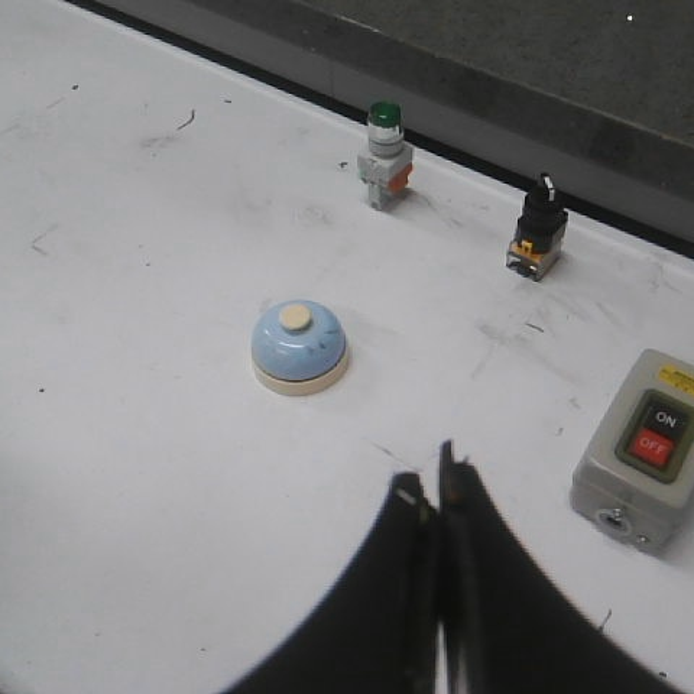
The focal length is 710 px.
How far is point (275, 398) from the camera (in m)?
0.449
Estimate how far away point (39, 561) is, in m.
0.374
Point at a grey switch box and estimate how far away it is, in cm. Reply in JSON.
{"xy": [641, 463], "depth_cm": 36.7}
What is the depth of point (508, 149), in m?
0.586
